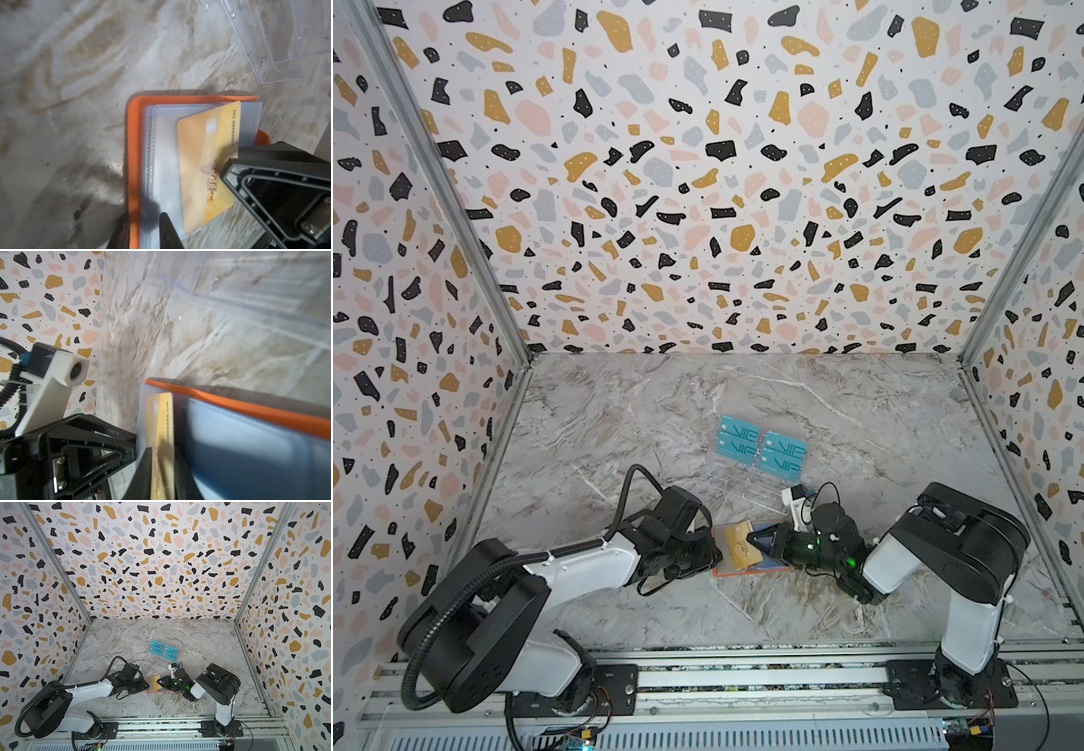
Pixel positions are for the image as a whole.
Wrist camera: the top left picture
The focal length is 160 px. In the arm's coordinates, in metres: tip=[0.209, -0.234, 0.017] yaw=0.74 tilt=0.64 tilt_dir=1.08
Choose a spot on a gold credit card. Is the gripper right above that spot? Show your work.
Gold credit card: at (201, 157)
Going straight down, the gripper lands at: (142, 224)
Error right in the image ≈ 0.044 m
Error up in the image ≈ 0.033 m
Image right, in the arm's axes = (cos(yaw), sin(yaw)) = (cos(0.74), sin(0.74)) = (0.738, 0.674)
Image up, in the arm's axes = (-sin(yaw), cos(yaw)) = (-0.674, 0.738)
Move = error right × image right + error up × image up = 0.044 × (0.738, 0.674) + 0.033 × (-0.674, 0.738) = (0.010, 0.054) m
Target = tip + move = (0.209, -0.234) + (0.010, 0.054) = (0.219, -0.180) m
Length of the move = √(0.010² + 0.054²) = 0.055 m
Lined up (within 0.02 m)? 0.055 ≥ 0.02, so no
